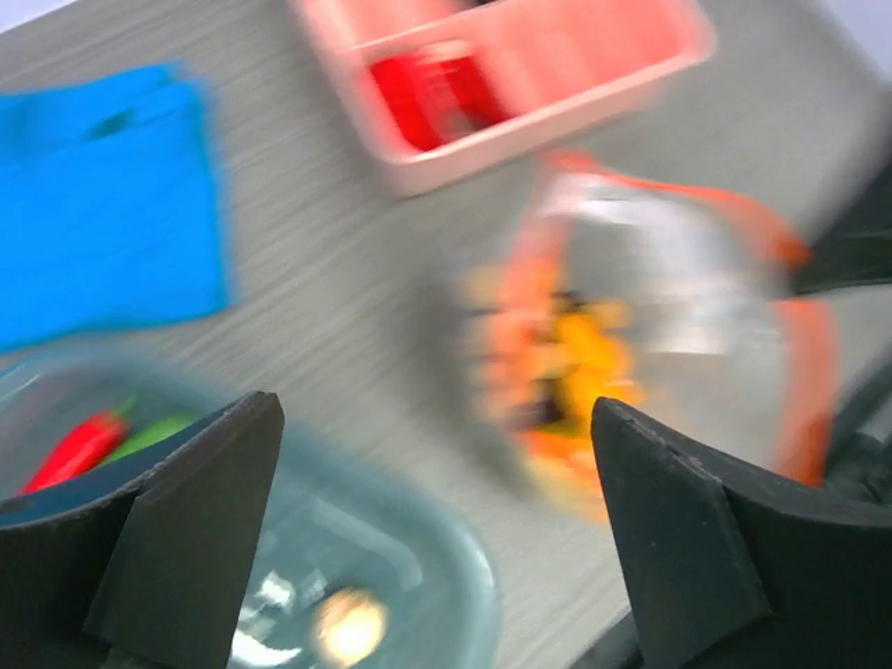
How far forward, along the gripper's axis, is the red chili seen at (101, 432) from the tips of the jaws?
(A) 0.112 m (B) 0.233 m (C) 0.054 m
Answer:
A
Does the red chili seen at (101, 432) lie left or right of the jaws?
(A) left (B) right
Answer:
A
